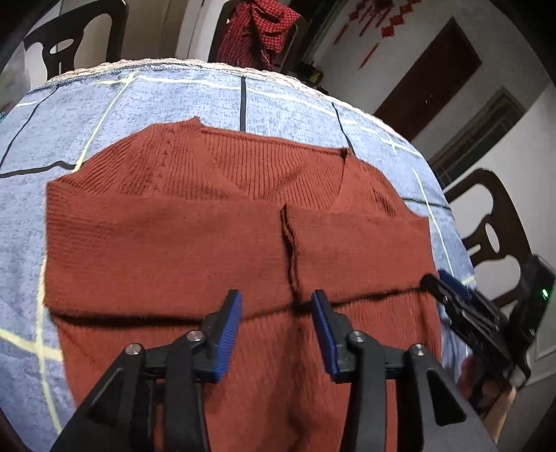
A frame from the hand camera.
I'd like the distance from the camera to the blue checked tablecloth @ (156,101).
7.1 in
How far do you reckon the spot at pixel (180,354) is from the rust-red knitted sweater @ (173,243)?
3.0 in
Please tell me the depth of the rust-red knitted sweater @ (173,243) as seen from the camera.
4.9 in
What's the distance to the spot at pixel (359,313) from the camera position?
6.0 in
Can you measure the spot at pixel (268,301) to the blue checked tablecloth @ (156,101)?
9.5 in
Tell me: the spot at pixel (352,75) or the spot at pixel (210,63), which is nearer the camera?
The spot at pixel (210,63)
